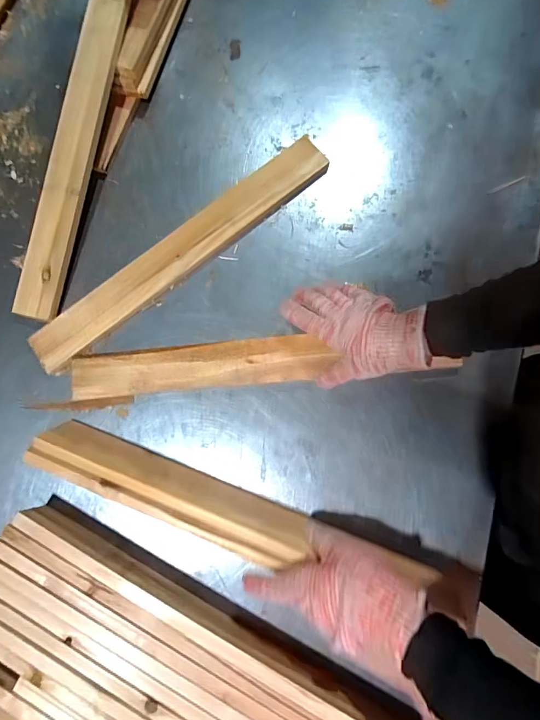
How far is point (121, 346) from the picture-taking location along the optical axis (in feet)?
1.750

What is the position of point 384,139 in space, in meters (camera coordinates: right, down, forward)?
(0.173, -0.338, 0.582)

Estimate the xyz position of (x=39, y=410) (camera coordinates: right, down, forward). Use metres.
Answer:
(-0.311, 0.066, 0.522)

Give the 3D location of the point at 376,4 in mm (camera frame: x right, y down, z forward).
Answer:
(182, -613, 638)

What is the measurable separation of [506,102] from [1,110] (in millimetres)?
802

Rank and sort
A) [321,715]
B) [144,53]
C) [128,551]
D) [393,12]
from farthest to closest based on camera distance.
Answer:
[393,12]
[144,53]
[128,551]
[321,715]

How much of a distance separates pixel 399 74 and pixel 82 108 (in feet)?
1.603

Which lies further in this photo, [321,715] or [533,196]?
[533,196]

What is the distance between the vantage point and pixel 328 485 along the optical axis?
19.83 inches

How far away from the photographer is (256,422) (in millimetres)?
516

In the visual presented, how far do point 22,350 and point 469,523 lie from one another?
615 millimetres

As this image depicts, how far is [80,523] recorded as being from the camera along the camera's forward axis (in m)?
0.491

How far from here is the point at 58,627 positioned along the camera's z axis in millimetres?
424

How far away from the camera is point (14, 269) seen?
54.6 centimetres

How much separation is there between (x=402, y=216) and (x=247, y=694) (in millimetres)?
597

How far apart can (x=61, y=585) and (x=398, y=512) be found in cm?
38.8

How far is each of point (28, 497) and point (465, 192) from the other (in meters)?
0.733

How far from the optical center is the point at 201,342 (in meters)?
0.543

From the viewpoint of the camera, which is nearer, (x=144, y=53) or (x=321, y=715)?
(x=321, y=715)

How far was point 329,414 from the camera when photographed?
1.691 ft

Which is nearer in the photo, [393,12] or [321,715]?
[321,715]

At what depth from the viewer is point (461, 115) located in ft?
1.959

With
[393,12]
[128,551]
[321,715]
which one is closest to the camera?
[321,715]
